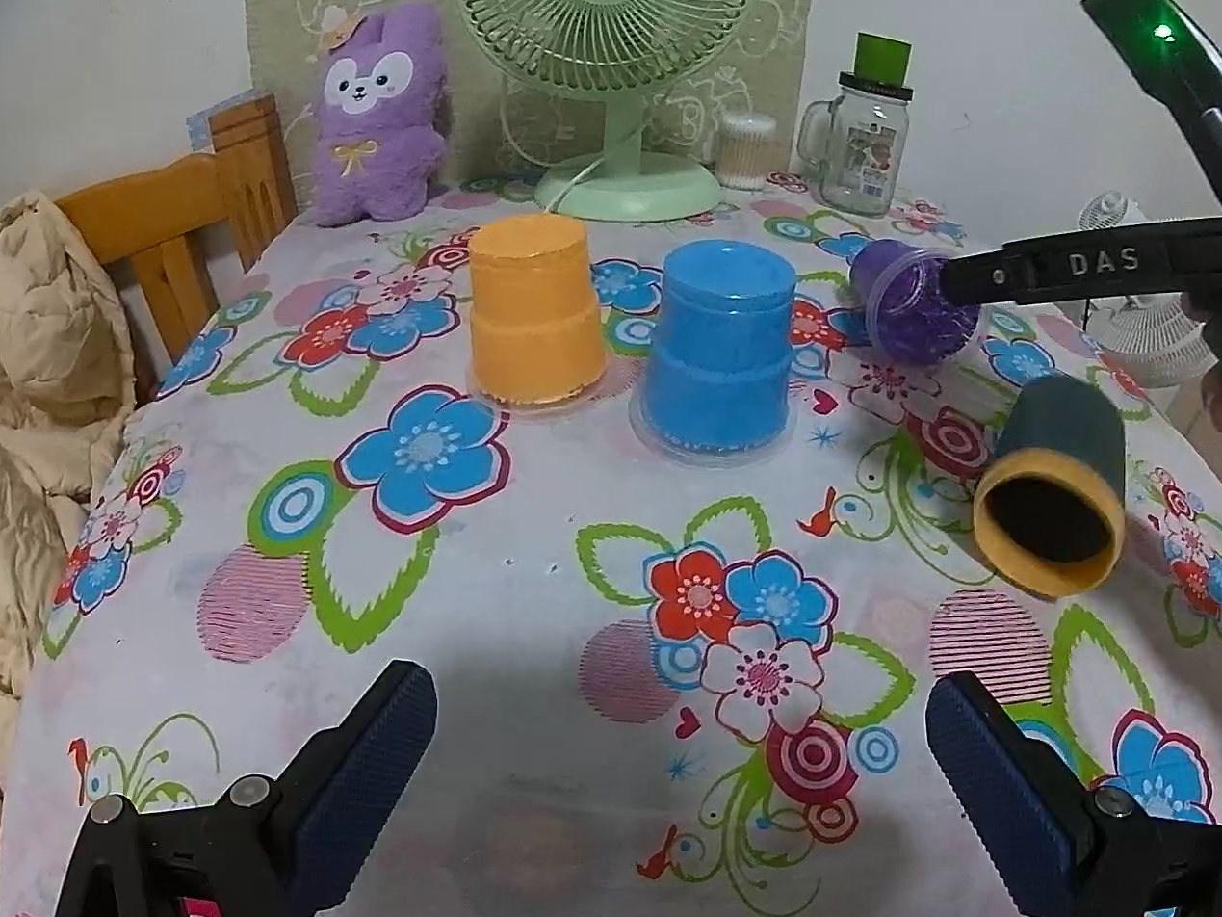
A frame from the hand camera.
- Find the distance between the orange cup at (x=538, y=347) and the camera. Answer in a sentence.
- The estimated depth of the orange cup at (x=538, y=347) from the camera is 246 mm.
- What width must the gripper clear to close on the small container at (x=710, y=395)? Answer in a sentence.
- To fit around the small container at (x=710, y=395), the fingers should spread 57 mm.
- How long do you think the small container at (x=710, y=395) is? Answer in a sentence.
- The estimated length of the small container at (x=710, y=395) is 92 mm.
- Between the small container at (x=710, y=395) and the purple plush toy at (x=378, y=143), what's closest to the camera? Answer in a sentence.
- Measured from the camera, the closer of the small container at (x=710, y=395) and the purple plush toy at (x=378, y=143) is the small container.
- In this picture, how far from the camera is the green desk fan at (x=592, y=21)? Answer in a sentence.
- The green desk fan at (x=592, y=21) is at a depth of 300 mm.
